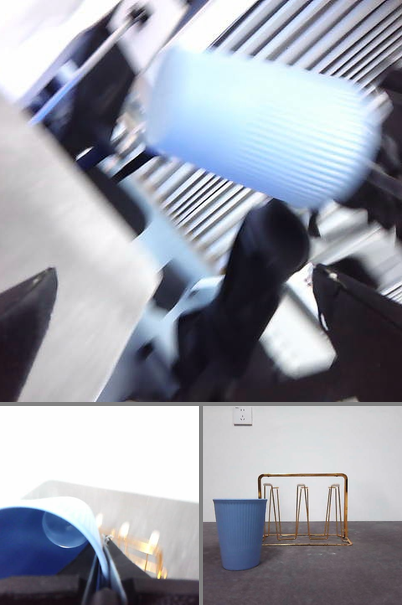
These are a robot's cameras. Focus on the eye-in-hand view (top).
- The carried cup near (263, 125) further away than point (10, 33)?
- Nope
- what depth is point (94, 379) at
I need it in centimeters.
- 54.9 centimeters
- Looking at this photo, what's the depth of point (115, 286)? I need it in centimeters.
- 75.3 centimeters
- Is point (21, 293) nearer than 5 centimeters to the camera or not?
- Nope
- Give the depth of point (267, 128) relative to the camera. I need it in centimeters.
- 20.7 centimeters
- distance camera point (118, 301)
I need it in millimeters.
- 726 millimeters
